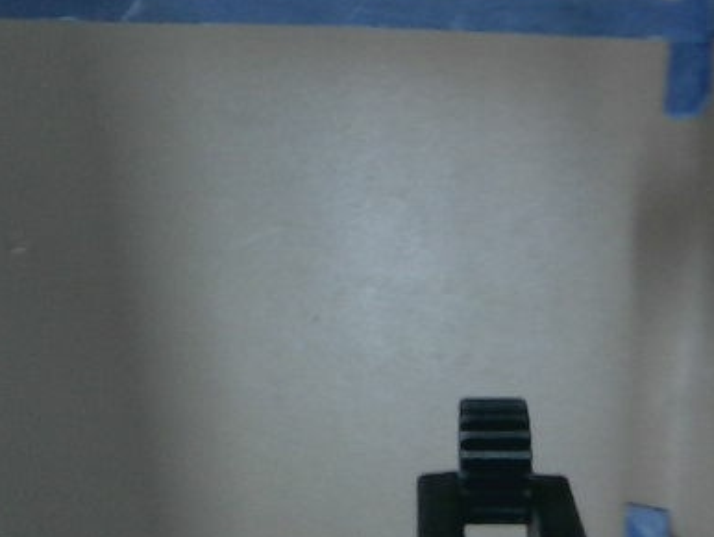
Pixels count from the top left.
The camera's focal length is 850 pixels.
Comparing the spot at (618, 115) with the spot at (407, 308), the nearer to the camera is the spot at (618, 115).
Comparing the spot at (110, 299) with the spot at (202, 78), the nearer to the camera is the spot at (202, 78).
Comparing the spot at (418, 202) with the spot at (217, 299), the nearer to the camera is the spot at (418, 202).
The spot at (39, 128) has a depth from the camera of 9.8 inches.
